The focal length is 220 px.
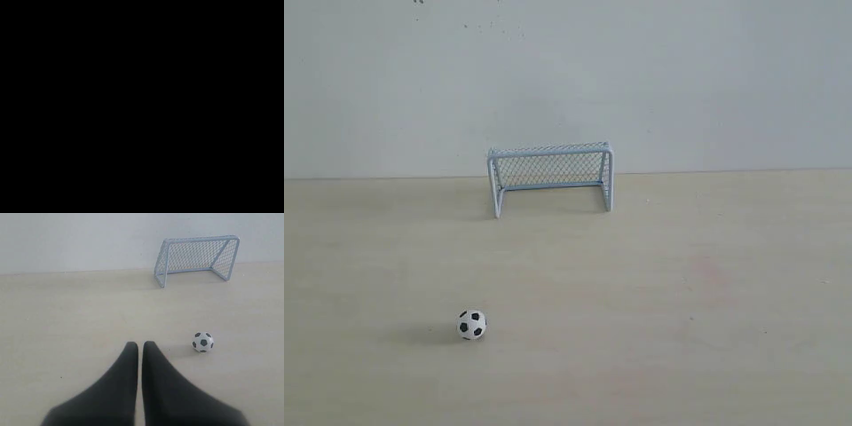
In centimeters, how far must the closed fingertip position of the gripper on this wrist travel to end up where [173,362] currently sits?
24.9

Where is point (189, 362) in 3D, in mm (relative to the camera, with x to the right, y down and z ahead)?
(80, 86, 359)

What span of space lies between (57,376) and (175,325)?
0.766 feet

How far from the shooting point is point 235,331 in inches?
16.95

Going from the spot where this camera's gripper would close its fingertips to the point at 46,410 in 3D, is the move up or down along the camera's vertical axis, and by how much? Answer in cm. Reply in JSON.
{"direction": "down", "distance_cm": 9.8}

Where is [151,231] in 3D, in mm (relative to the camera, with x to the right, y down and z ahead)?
(31, -223, 630)

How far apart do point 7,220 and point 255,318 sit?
0.628m

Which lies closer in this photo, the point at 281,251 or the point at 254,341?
the point at 254,341

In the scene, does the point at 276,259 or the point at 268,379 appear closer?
the point at 268,379

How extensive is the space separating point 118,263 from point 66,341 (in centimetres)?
34.2

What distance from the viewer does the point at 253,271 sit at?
2.234ft

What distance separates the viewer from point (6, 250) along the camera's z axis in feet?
1.928

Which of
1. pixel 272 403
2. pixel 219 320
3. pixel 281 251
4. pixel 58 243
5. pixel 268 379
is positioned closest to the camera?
pixel 272 403

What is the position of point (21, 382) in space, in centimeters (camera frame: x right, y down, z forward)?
(-17.3, 10.6, 31.9)

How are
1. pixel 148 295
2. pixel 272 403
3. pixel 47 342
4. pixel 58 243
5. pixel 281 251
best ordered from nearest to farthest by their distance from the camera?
pixel 272 403 → pixel 47 342 → pixel 148 295 → pixel 58 243 → pixel 281 251

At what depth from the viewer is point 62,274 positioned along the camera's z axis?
0.635 m

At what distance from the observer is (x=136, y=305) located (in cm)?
50.4

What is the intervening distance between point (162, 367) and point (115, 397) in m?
0.028

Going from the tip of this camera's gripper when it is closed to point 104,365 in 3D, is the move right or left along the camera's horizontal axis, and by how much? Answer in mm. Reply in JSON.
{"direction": "left", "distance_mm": 61}

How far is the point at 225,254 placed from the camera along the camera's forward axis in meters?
0.639

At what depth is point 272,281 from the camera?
2.060ft

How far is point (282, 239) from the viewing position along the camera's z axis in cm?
71.3

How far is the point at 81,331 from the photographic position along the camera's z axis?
1.376 ft

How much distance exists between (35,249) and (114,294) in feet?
0.846

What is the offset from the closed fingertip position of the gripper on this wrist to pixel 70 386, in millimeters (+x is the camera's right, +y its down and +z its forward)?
(-102, 79, 196)

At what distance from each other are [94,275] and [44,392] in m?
0.396

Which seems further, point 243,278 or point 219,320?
point 243,278
